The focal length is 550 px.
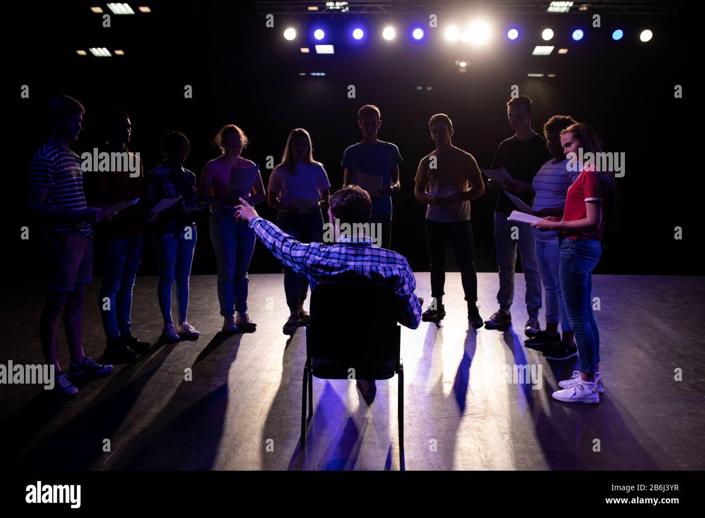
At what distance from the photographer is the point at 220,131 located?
4.14 m

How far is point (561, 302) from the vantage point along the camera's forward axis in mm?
3790

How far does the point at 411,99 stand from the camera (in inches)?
352

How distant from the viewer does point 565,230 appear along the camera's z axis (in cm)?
287

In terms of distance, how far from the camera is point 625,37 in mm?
6490

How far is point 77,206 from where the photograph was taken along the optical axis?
118 inches

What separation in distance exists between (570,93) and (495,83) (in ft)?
3.85

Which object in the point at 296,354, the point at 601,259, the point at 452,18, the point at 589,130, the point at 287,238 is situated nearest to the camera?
the point at 287,238

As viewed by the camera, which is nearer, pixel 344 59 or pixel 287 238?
pixel 287 238

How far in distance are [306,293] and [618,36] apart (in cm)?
492

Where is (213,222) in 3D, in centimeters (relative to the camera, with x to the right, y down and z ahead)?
(-102, -27, 408)

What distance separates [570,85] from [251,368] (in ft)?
23.8

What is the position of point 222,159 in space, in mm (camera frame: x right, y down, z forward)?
(-969, -740, 4132)

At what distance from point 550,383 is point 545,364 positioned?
329 millimetres

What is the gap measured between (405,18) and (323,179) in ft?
10.4

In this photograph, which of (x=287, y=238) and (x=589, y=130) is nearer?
(x=287, y=238)

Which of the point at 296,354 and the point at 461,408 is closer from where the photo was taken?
the point at 461,408

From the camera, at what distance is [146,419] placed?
2771 millimetres

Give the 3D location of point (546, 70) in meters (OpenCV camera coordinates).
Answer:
(2.66, -2.59, 7.62)

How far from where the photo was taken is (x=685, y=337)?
4.13m

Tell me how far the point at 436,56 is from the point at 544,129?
354cm

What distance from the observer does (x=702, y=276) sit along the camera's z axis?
641 cm

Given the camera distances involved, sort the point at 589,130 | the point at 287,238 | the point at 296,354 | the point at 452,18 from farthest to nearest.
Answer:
1. the point at 452,18
2. the point at 296,354
3. the point at 589,130
4. the point at 287,238
